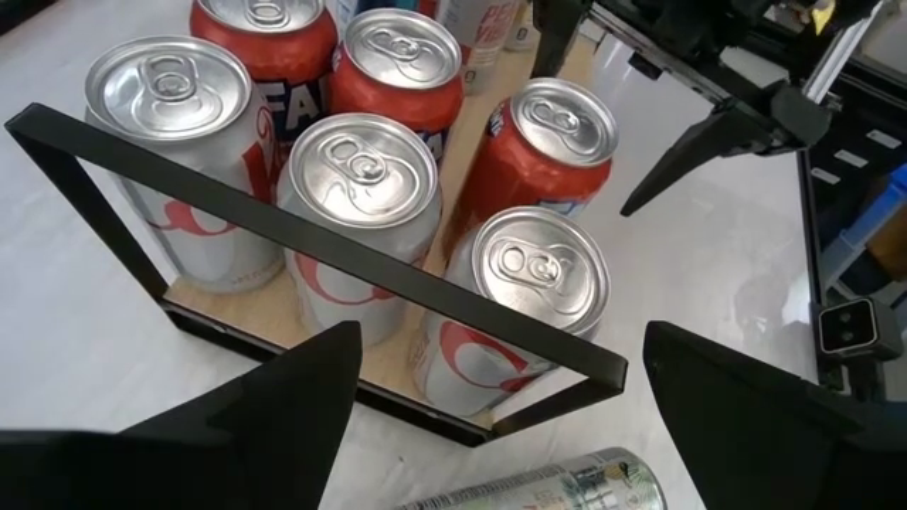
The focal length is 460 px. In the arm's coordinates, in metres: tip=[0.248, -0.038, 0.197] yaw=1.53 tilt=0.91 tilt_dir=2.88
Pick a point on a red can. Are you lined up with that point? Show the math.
Red can: at (549, 140)
Where the gripper would land if lowered straight down: (385, 455)
Offset right in the image ≈ 0.040 m
Offset up in the image ≈ 0.108 m
Image right, in the arm's axes = (cos(yaw), sin(yaw)) = (cos(1.53), sin(1.53)) = (0.041, 0.999)
Image up, in the arm's axes = (-sin(yaw), cos(yaw)) = (-0.999, 0.041)
Move = offset right × image right + offset up × image up = 0.040 × (0.041, 0.999) + 0.108 × (-0.999, 0.041) = (-0.106, 0.044) m
Target = tip + move = (0.248, -0.038) + (-0.106, 0.044) = (0.142, 0.006) m
Distance to move = √((-0.106)² + 0.044²) = 0.115 m
Lined up (within 0.02 m)? 0.115 ≥ 0.02, so no
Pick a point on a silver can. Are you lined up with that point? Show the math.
Silver can: at (175, 99)
Where the gripper would land if lowered straight down: (385, 455)
Offset right in the image ≈ -0.107 m
Offset up in the image ≈ 0.095 m
Image right, in the arm's axes = (cos(yaw), sin(yaw)) = (cos(1.53), sin(1.53)) = (0.041, 0.999)
Image up, in the arm's axes = (-sin(yaw), cos(yaw)) = (-0.999, 0.041)
Move = offset right × image right + offset up × image up = -0.107 × (0.041, 0.999) + 0.095 × (-0.999, 0.041) = (-0.099, -0.103) m
Target = tip + move = (0.248, -0.038) + (-0.099, -0.103) = (0.149, -0.141) m
Distance to move = √((-0.099)² + (-0.103)²) = 0.143 m
Lined up (within 0.02 m)? 0.143 ≥ 0.02, so no
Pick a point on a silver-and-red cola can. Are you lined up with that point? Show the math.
Silver-and-red cola can: at (527, 261)
Where the gripper would land if lowered straight down: (385, 455)
Offset right in the image ≈ 0.026 m
Offset up in the image ≈ 0.047 m
Image right, in the arm's axes = (cos(yaw), sin(yaw)) = (cos(1.53), sin(1.53)) = (0.041, 0.999)
Image up, in the arm's axes = (-sin(yaw), cos(yaw)) = (-0.999, 0.041)
Move = offset right × image right + offset up × image up = 0.026 × (0.041, 0.999) + 0.047 × (-0.999, 0.041) = (-0.046, 0.028) m
Target = tip + move = (0.248, -0.038) + (-0.046, 0.028) = (0.202, -0.010) m
Distance to move = √((-0.046)² + 0.028²) = 0.054 m
Lined up (within 0.02 m)? 0.054 ≥ 0.02, so no
